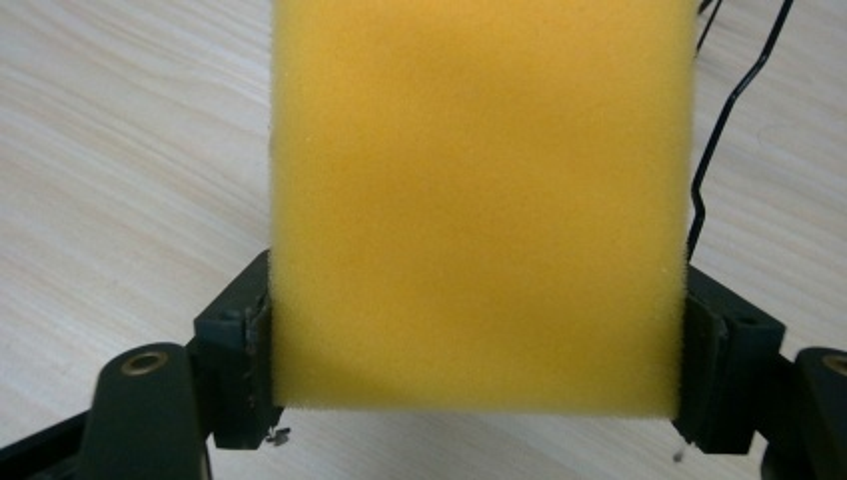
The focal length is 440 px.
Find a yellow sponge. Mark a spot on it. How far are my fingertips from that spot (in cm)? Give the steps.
Where the fingertips would meet: pixel (456, 273), depth ≈ 11.2 cm
Yellow sponge: pixel (484, 119), depth ≈ 7.2 cm
Forward = object depth - fingertip depth = 7.2 - 11.2 = -4.0 cm
Right of the fingertips ≈ 0.1 cm
Down from the fingertips ≈ -2.9 cm
Total distance = √(forward² + right² + down²) = √((-4.0)² + 0.1² + (-2.9)²) = 4.9 cm
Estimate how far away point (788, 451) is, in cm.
6.4
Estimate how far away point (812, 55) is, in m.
0.240
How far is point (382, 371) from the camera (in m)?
0.074
